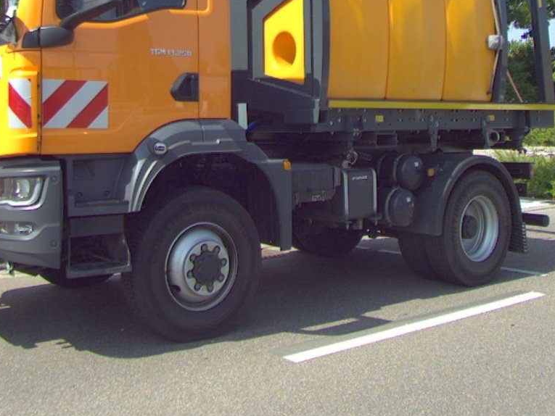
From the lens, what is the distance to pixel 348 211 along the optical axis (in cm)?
598

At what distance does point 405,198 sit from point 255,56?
1.74 m

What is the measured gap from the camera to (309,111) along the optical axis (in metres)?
5.65

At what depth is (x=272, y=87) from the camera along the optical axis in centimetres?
589

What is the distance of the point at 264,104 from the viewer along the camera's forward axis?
6.10 m

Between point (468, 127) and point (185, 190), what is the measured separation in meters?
3.49

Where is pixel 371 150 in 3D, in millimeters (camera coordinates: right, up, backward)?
(807, 493, -6415)

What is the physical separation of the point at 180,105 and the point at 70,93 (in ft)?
2.58

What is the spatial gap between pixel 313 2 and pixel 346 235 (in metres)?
3.33

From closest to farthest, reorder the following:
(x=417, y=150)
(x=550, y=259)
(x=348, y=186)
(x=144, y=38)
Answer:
(x=144, y=38)
(x=348, y=186)
(x=417, y=150)
(x=550, y=259)

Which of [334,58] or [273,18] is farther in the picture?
[273,18]

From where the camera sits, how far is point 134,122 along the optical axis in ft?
14.9

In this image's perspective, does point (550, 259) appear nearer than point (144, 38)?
No

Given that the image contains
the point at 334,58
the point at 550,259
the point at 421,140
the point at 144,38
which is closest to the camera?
the point at 144,38

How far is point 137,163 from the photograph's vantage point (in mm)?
4617

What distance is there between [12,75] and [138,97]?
84cm

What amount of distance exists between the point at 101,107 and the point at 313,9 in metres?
2.09

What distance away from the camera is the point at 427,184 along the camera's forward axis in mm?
6586

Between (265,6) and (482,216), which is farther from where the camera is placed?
(482,216)

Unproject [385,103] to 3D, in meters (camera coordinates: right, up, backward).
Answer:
(0.87, 0.83, -5.96)

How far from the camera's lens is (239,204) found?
615 cm

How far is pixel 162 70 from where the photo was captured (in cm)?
461

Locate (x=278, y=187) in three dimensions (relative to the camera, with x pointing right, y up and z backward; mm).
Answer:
(3, 148, -5382)
